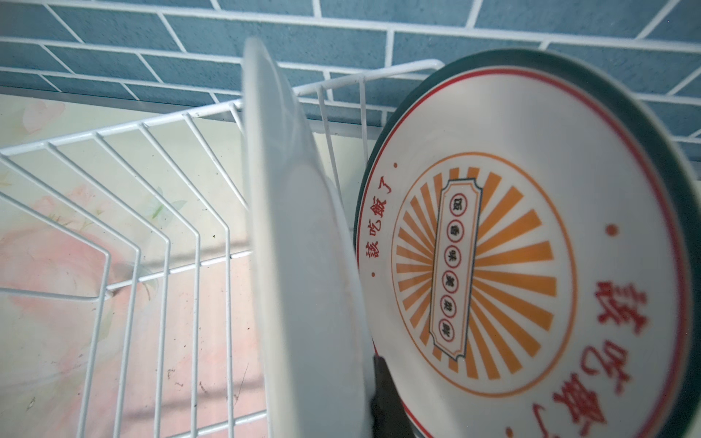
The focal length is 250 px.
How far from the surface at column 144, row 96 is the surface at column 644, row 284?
19.2 in
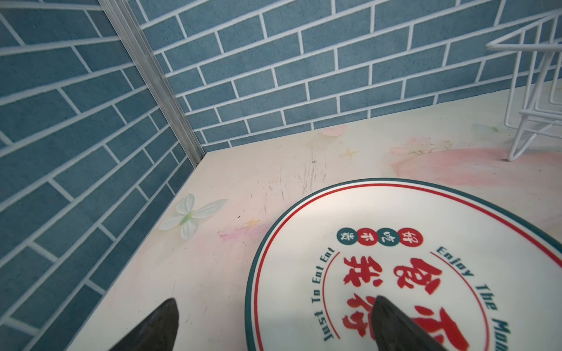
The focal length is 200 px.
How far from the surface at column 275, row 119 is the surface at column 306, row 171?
7.9 in
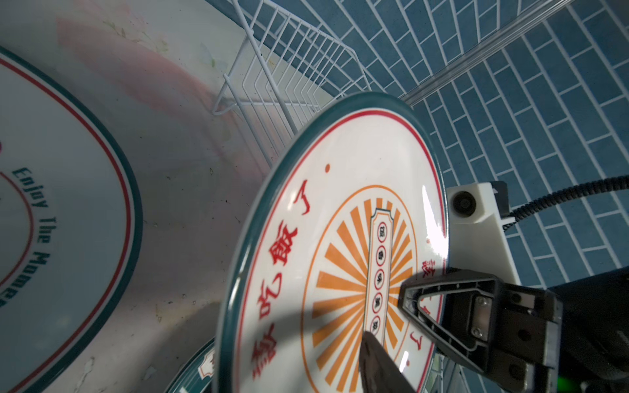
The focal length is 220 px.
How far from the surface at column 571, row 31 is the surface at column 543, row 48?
1.8 in
